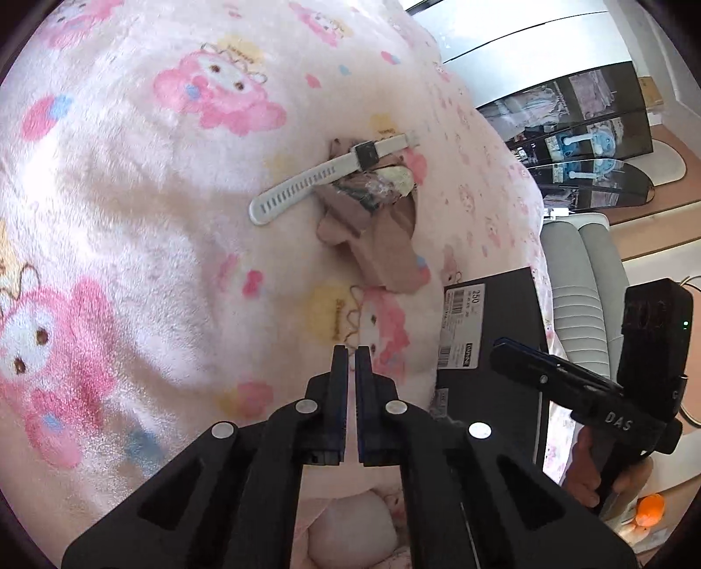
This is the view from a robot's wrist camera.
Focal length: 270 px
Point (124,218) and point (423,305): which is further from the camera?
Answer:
Point (423,305).
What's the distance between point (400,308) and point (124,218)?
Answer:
195mm.
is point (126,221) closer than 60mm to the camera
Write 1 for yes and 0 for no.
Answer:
0
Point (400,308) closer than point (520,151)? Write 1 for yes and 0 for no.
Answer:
1
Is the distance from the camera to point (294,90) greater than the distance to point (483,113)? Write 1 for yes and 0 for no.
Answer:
0
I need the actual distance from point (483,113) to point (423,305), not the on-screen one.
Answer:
1884mm.
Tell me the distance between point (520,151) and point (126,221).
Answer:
2257mm.
